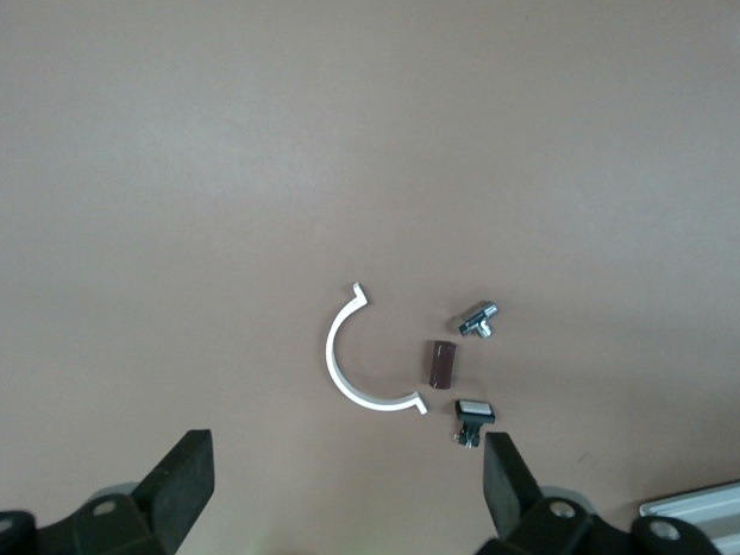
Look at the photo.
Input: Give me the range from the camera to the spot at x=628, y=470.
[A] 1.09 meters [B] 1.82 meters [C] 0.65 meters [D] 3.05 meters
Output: [C]
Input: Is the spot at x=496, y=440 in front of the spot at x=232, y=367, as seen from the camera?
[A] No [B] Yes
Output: [B]
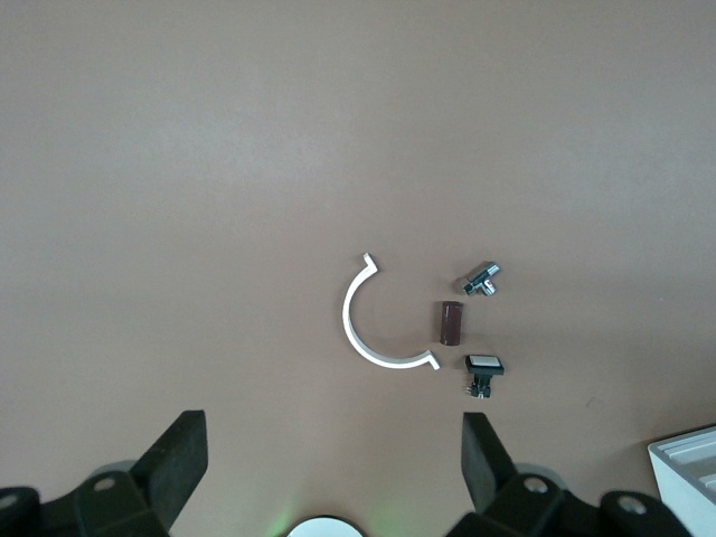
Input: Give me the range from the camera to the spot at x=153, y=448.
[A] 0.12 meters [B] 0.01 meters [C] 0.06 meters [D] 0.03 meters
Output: [A]
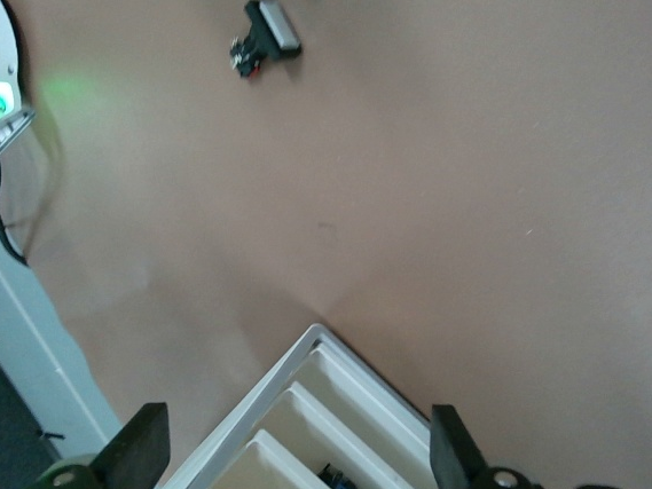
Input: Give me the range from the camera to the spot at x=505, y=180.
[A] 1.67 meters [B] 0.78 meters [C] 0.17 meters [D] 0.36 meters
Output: [D]
